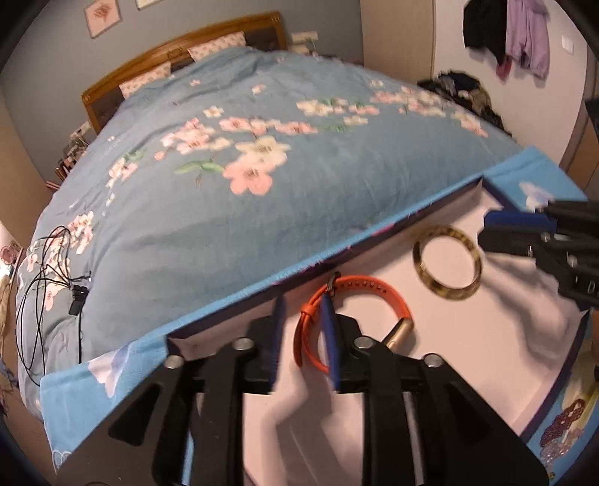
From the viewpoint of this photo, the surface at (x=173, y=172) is 340 mm away.
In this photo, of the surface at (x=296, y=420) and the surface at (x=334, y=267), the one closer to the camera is the surface at (x=296, y=420).
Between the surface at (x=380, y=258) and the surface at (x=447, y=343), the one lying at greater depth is the surface at (x=380, y=258).
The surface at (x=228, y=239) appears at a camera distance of 285 mm.
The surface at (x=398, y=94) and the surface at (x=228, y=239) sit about 727 mm from each other.
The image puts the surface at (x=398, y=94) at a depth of 615 mm.
